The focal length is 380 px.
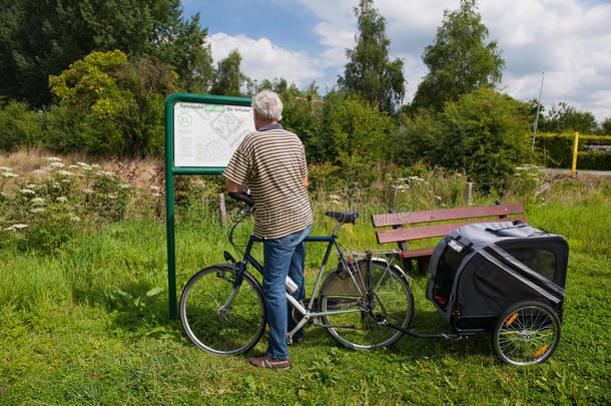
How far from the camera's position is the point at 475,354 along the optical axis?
9.99 ft

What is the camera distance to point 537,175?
9.73 meters

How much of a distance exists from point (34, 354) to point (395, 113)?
34271mm

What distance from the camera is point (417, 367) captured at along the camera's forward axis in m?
2.92

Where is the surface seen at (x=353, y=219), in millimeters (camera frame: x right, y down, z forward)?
(369, 124, 2982)

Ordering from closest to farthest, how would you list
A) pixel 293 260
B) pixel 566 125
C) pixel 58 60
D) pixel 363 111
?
1. pixel 293 260
2. pixel 363 111
3. pixel 58 60
4. pixel 566 125

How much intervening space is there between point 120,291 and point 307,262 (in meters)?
2.32

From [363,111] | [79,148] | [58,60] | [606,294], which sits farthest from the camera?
[58,60]

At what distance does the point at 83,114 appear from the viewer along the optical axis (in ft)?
56.3

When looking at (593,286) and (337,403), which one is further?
(593,286)

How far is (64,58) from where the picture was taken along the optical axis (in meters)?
27.8

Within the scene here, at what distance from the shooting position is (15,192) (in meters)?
6.09

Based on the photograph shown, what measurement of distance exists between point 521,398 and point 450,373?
1.53 ft

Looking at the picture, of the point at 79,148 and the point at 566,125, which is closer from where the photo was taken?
the point at 79,148

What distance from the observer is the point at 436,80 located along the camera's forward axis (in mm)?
29453

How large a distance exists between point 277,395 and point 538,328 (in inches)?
78.6

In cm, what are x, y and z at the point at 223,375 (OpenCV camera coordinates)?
(-60, 126, 280)

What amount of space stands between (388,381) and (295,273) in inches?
40.8

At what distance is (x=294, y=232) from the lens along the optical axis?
2.71 metres

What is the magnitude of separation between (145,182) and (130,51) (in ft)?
78.3

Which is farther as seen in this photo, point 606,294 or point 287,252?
point 606,294

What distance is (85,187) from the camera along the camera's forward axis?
21.4 ft

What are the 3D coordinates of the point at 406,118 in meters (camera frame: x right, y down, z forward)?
(4.24, -3.54, 16.17)
